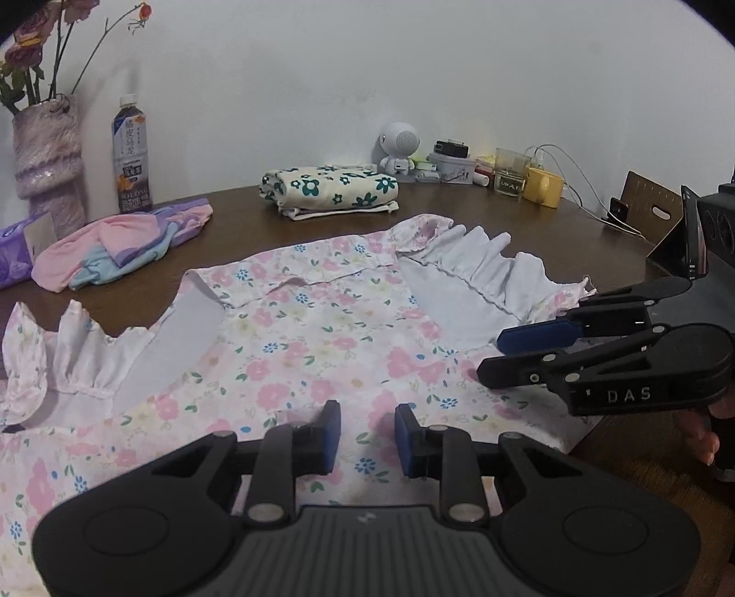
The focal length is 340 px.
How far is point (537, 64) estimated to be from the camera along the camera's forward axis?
2.268 ft

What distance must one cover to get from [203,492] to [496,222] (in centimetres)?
54.7

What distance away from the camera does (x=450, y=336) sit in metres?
0.23

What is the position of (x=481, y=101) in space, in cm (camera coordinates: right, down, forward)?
(30.1, -60.5, 71.2)

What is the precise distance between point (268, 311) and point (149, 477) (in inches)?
7.35

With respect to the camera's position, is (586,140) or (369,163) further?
(586,140)

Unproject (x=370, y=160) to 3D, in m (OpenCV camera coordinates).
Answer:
(0.008, -0.381, 0.694)

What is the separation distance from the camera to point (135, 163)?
409 millimetres

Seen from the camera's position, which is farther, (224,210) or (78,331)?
(224,210)

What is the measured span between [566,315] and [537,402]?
59 mm

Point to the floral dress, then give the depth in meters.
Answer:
(299, 331), 0.226 meters

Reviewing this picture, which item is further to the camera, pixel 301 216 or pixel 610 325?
pixel 301 216

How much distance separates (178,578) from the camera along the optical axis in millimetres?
37

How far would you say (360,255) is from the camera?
1.023 ft

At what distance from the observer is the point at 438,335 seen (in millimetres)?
228

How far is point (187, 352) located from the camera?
199 mm

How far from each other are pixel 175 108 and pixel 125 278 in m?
0.40

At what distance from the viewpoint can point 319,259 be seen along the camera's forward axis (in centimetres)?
29.7
